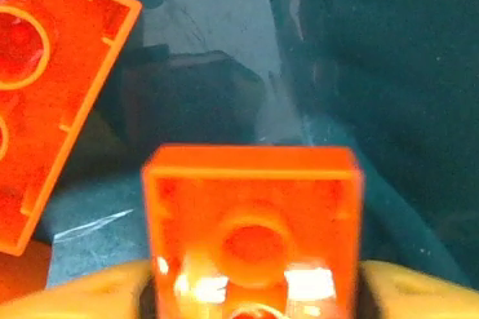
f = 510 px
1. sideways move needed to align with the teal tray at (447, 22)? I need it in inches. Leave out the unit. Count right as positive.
+1.1
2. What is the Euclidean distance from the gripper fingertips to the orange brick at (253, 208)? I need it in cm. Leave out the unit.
2.2
